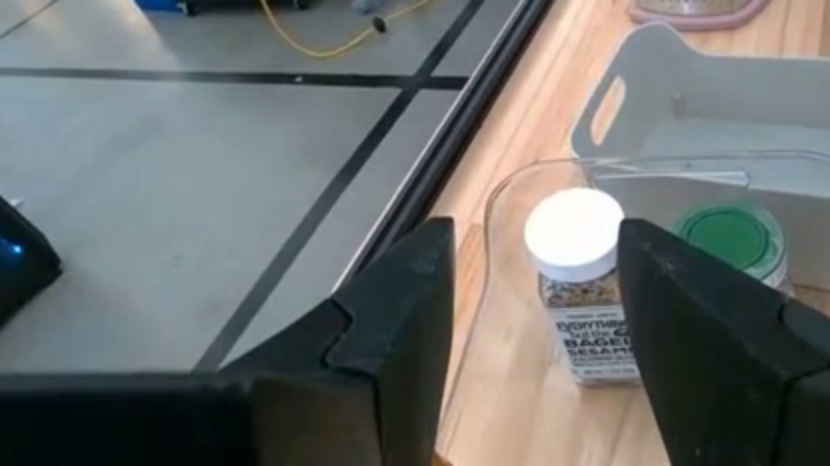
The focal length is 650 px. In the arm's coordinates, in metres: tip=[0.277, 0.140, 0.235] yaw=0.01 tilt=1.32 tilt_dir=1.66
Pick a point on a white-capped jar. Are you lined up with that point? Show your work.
White-capped jar: pixel (577, 277)
Spot straight below the gripper: below the picture
Offset right in the picture: about -0.011 m
Offset up in the picture: about 0.115 m
Picture right, in the arm's axes = (cos(yaw), sin(yaw)) = (cos(0.01), sin(0.01)) = (1.000, 0.010)
Picture up, in the arm's axes = (-sin(yaw), cos(yaw)) = (-0.010, 1.000)
Move = offset right * picture right + offset up * picture up = -0.011 * (1.000, 0.010) + 0.115 * (-0.010, 1.000) = (-0.012, 0.115) m
New position = tip + move = (0.277, 0.140) + (-0.012, 0.115) = (0.265, 0.255) m
Length of the move = sqrt((-0.012)^2 + 0.115^2) = 0.116 m
Lined up (within 0.02 m)? 0.116 >= 0.02, so no
